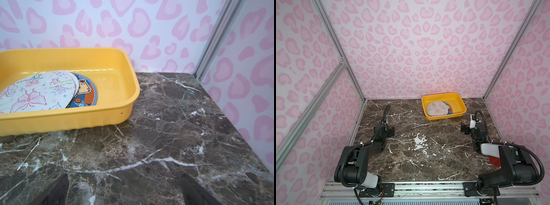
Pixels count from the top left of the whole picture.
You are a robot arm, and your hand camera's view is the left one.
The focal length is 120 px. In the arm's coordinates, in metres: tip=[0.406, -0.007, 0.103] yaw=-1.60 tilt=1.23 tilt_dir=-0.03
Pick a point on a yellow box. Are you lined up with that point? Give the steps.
Yellow box: pixel (49, 118)
Spot straight below the gripper: (125, 193)
Offset right in the image ≈ -0.122 m
Offset up in the image ≈ 0.080 m
Image right, in the arm's axes = (cos(yaw), sin(yaw)) = (cos(-1.60), sin(-1.60)) = (-0.029, -1.000)
Image up, in the arm's axes = (-sin(yaw), cos(yaw)) = (1.000, -0.029)
Move = offset right × image right + offset up × image up = -0.122 × (-0.029, -1.000) + 0.080 × (1.000, -0.029) = (0.084, 0.120) m
New position = tip + move = (0.406, -0.007) + (0.084, 0.120) = (0.490, 0.113) m
Distance to move = √(0.084² + 0.120²) = 0.146 m
Lined up (within 0.02 m)? 0.146 ≥ 0.02, so no
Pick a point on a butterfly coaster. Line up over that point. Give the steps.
Butterfly coaster: pixel (34, 93)
Spot straight below the gripper: (125, 193)
Offset right in the image ≈ -0.211 m
Offset up in the image ≈ 0.171 m
Image right, in the arm's axes = (cos(yaw), sin(yaw)) = (cos(-1.60), sin(-1.60)) = (-0.029, -1.000)
Image up, in the arm's axes = (-sin(yaw), cos(yaw)) = (1.000, -0.029)
Move = offset right × image right + offset up × image up = -0.211 × (-0.029, -1.000) + 0.171 × (1.000, -0.029) = (0.177, 0.206) m
New position = tip + move = (0.406, -0.007) + (0.177, 0.206) = (0.583, 0.199) m
Distance to move = √(0.177² + 0.206²) = 0.272 m
Lined up before moving (within 0.02 m)? 0.272 ≥ 0.02, so no
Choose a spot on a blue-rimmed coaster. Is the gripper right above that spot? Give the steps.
Blue-rimmed coaster: pixel (86, 95)
Spot straight below the gripper: (125, 193)
Offset right in the image ≈ -0.098 m
Offset up in the image ≈ 0.182 m
Image right, in the arm's axes = (cos(yaw), sin(yaw)) = (cos(-1.60), sin(-1.60)) = (-0.029, -1.000)
Image up, in the arm's axes = (-sin(yaw), cos(yaw)) = (1.000, -0.029)
Move = offset right × image right + offset up × image up = -0.098 × (-0.029, -1.000) + 0.182 × (1.000, -0.029) = (0.185, 0.093) m
New position = tip + move = (0.406, -0.007) + (0.185, 0.093) = (0.591, 0.086) m
Distance to move = √(0.185² + 0.093²) = 0.207 m
Lined up (within 0.02 m)? 0.207 ≥ 0.02, so no
